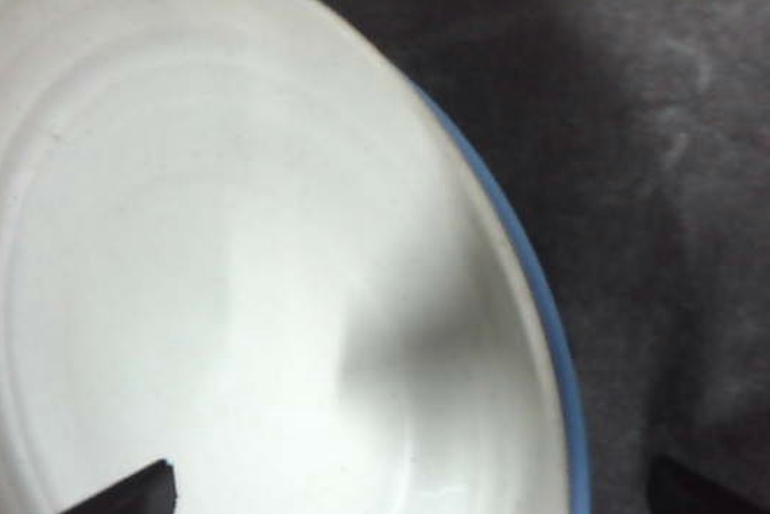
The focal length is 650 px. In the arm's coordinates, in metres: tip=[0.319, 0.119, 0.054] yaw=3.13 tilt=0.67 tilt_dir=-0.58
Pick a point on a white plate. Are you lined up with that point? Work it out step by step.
White plate: at (225, 340)
Spot straight below the gripper: (465, 458)
Offset right in the picture ≈ -0.068 m
Offset up in the picture ≈ 0.022 m
Picture right, in the arm's axes = (cos(yaw), sin(yaw)) = (cos(3.13), sin(3.13)) = (-1.000, 0.012)
Picture up, in the arm's axes = (-sin(yaw), cos(yaw)) = (-0.012, -1.000)
Move = offset right × picture right + offset up × picture up = -0.068 × (-1.000, 0.012) + 0.022 × (-0.012, -1.000) = (0.068, -0.023) m
Target = tip + move = (0.319, 0.119) + (0.068, -0.023) = (0.387, 0.096) m
Length of the move = √(0.068² + (-0.023)²) = 0.072 m
Lined up (within 0.02 m)? 0.072 ≥ 0.02, so no
